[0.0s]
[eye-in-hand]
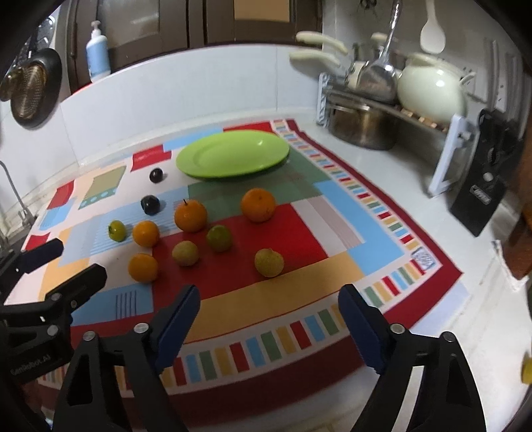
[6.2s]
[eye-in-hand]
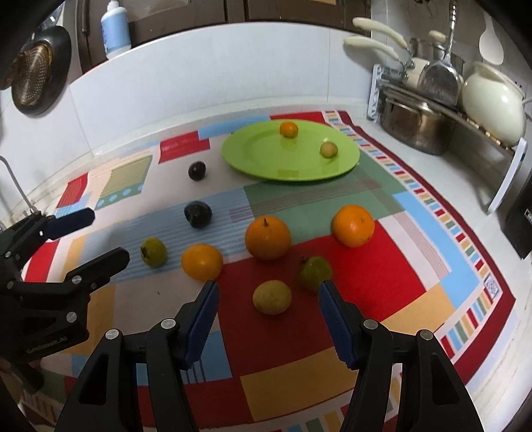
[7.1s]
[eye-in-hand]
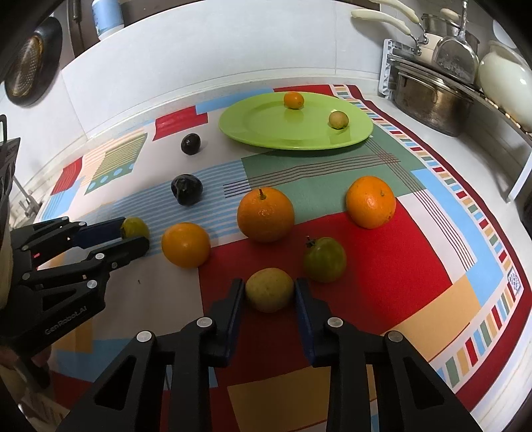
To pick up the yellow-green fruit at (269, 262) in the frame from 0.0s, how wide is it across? Best guess: 2.8cm.
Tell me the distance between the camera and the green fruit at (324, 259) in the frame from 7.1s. Roughly 11.6cm from the viewpoint.
